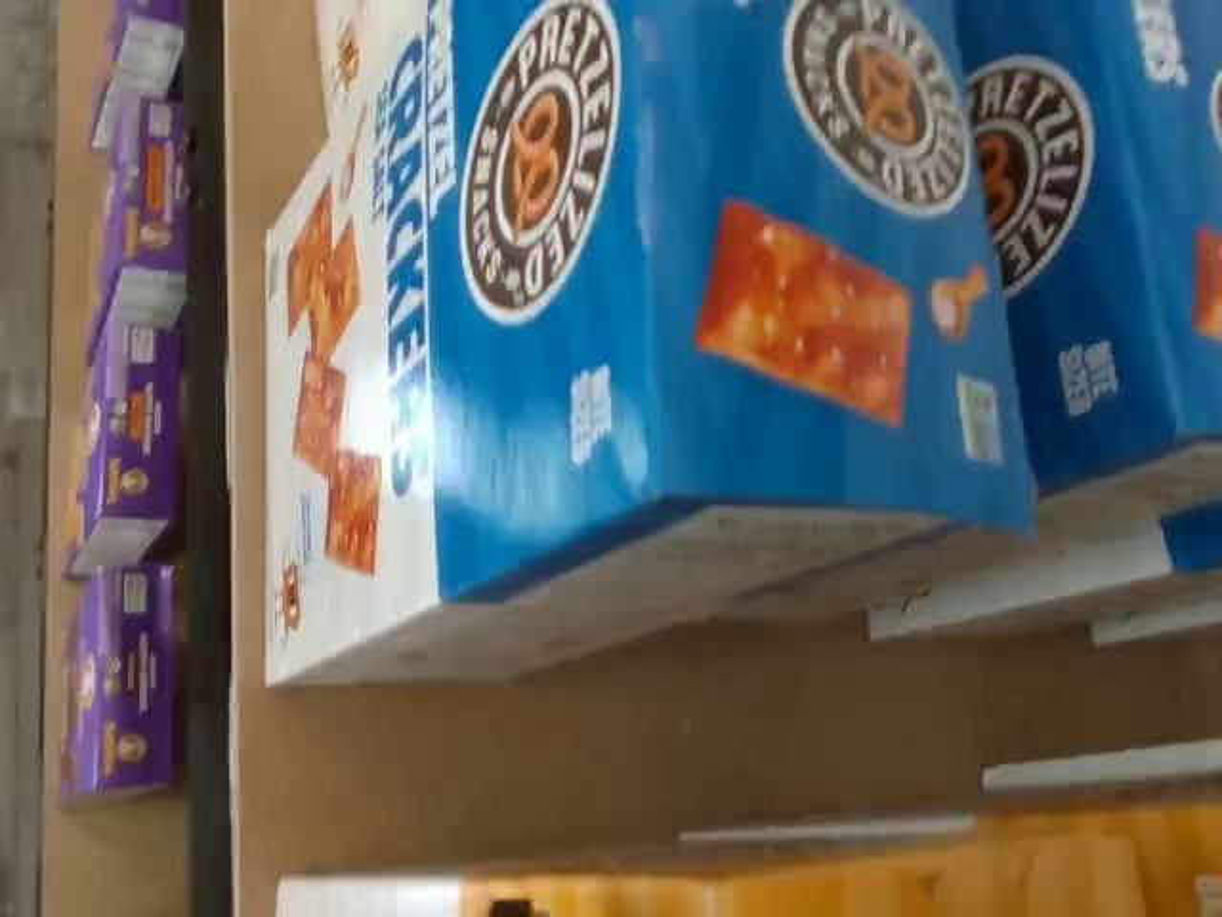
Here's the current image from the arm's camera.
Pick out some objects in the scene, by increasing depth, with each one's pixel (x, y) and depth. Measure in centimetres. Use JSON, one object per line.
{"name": "blue pretzel cracker box", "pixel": [596, 323], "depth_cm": 17.1}
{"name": "blue pretzel cracker box", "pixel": [1098, 125], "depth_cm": 23.7}
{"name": "purple snack box", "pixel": [121, 642], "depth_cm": 72.7}
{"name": "purple snack box", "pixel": [132, 417], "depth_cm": 76.8}
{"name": "purple snack box", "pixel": [146, 213], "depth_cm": 81.2}
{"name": "purple snack box", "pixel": [146, 37], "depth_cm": 87.7}

